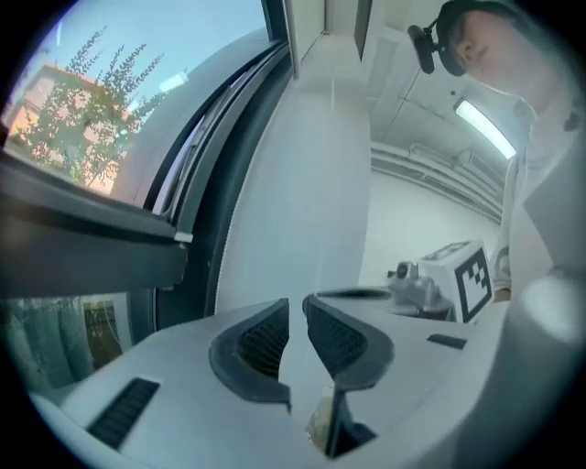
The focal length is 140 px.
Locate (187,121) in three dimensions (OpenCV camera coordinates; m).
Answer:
(-0.206, -0.214, 0.180)

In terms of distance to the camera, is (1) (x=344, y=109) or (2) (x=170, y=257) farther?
(1) (x=344, y=109)

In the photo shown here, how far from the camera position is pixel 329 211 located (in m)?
0.215

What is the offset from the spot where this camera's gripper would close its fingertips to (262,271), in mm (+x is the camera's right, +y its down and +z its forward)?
(-61, 10, 108)

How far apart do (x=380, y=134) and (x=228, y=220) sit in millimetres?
2258

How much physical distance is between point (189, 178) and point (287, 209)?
15.8cm

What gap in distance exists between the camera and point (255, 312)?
8.1 cm

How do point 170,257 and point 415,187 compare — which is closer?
point 170,257

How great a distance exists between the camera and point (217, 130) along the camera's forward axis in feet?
0.586

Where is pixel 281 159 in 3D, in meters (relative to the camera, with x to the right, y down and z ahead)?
(-0.025, -0.139, 0.243)

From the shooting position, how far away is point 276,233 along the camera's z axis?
22.3cm

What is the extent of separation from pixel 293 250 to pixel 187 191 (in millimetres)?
180

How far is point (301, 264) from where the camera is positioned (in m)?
0.211

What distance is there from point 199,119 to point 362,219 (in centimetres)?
36.5

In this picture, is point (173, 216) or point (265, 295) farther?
point (265, 295)

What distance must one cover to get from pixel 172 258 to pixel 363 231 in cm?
29.6

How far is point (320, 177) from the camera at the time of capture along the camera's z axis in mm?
225

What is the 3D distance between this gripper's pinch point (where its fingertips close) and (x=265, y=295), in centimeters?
12.6

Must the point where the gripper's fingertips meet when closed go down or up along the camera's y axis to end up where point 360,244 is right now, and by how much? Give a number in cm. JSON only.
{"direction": "up", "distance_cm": 3.6}

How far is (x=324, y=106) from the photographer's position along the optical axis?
0.818 feet

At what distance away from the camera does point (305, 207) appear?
22.1cm

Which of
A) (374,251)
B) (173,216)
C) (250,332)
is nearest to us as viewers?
(250,332)

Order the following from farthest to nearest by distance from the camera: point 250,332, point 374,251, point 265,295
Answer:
point 374,251 > point 265,295 > point 250,332

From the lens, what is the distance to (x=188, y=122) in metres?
0.181

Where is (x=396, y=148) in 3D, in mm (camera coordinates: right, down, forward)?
(1248, -1039, 1318)

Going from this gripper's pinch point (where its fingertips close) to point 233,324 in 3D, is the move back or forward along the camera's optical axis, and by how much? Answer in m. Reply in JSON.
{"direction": "back", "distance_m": 0.046}

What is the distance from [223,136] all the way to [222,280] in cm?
25.6
